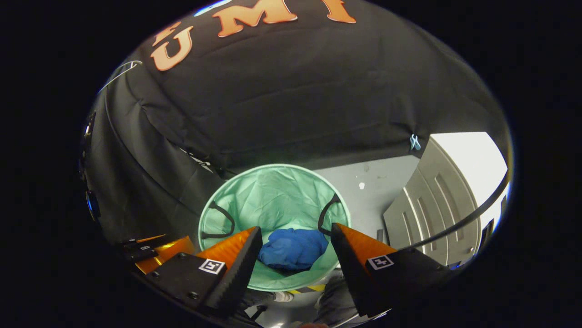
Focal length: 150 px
does the hamper located at <273, 196> sit closer to the lens than the grey floor located at <363, 187> does
Return JSON.
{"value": true}
does the point at <342, 130> sit closer to the lens than the point at <318, 197> does
Return JSON.
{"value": false}
does the point at <368, 207> sit closer to the lens than the point at <175, 124> does
Return JSON.
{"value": false}
Estimate the distance between the camera and the point at <180, 117>. (in inches) Return JSON.
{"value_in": 23.8}
